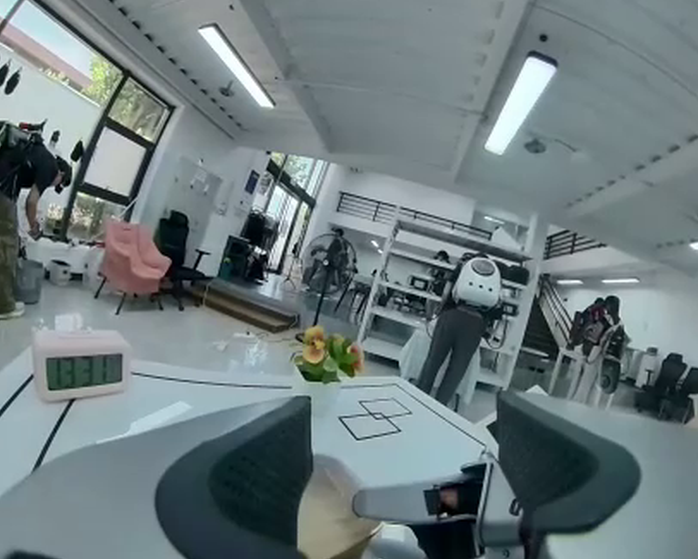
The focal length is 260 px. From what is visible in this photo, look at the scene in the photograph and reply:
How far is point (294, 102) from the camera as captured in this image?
9.586 ft

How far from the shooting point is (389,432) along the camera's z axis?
1.346 ft

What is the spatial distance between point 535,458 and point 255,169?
197.74 inches

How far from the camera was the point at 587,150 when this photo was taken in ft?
5.590

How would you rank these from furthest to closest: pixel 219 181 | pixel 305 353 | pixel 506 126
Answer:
pixel 219 181, pixel 506 126, pixel 305 353

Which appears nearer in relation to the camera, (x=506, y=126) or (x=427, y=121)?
(x=506, y=126)

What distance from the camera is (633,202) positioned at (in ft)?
6.237

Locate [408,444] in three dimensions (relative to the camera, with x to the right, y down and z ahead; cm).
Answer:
(8.7, 27.6, 38.0)

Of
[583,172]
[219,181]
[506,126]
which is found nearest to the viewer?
[506,126]

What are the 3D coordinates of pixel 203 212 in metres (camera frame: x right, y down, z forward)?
(-2.204, -0.980, 3.753)

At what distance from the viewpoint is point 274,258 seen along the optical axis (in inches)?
178.92

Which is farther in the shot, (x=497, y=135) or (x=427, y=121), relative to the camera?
(x=427, y=121)

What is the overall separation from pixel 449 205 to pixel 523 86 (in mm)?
2475

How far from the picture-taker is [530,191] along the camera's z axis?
9.648 feet

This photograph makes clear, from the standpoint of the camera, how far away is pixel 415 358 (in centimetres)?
225.0

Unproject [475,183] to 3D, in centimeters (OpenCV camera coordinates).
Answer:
(172.5, -137.9, 320.1)

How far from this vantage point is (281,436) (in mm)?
71

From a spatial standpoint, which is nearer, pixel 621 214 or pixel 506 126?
pixel 506 126

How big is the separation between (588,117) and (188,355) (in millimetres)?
3881

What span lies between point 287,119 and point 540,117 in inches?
126.04

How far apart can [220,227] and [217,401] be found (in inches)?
169.52

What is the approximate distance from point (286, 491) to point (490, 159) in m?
3.453

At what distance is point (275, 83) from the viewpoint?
2.604 metres
